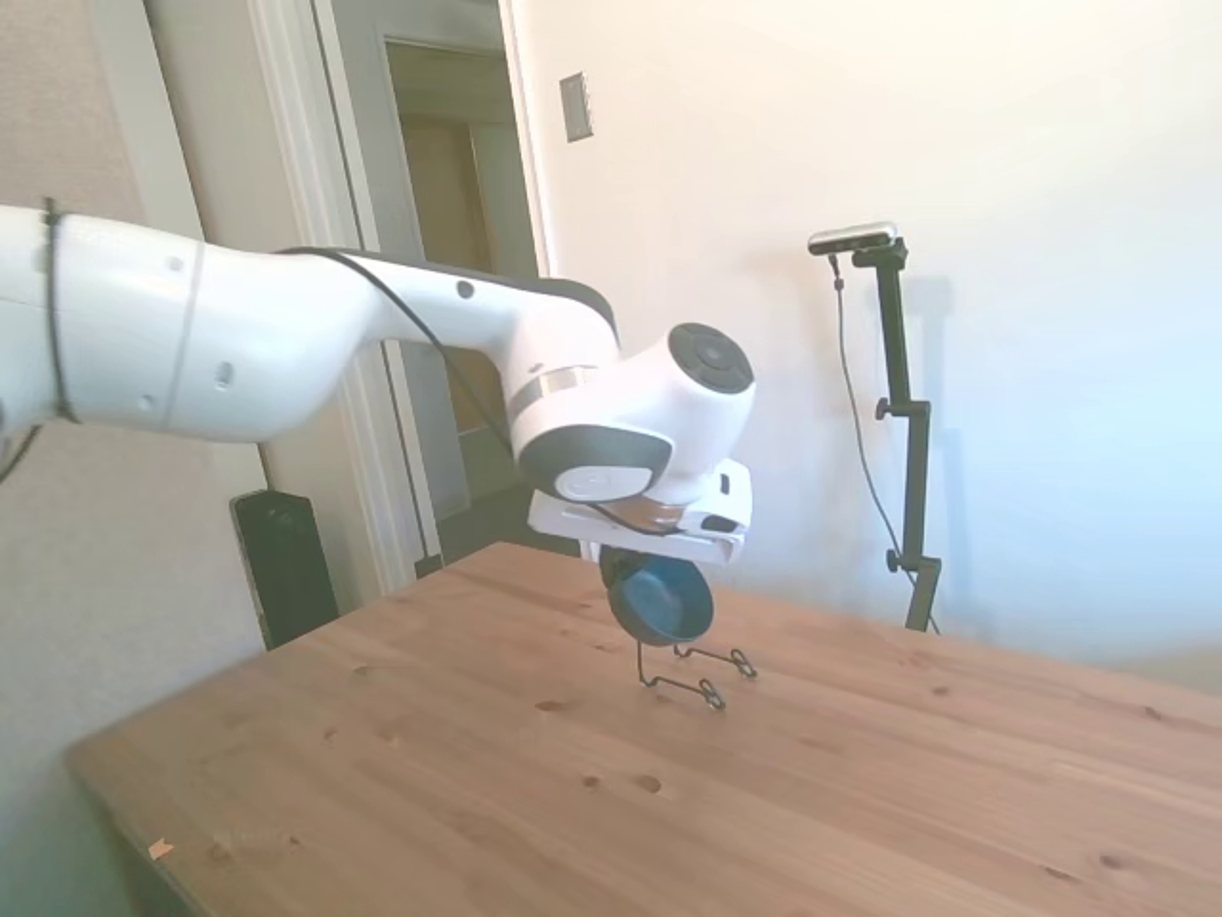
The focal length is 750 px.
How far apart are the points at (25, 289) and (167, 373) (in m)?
0.07
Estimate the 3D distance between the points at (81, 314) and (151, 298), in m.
0.03
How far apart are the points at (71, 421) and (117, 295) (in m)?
0.07
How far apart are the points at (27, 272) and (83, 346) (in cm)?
3.9
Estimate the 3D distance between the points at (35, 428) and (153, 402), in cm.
5.3
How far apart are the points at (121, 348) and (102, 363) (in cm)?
1.2
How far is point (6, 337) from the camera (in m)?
0.35
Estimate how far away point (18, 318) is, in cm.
34.7
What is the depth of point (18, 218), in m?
0.36
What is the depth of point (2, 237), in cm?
35.0
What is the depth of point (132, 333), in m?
0.37
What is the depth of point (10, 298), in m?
0.34
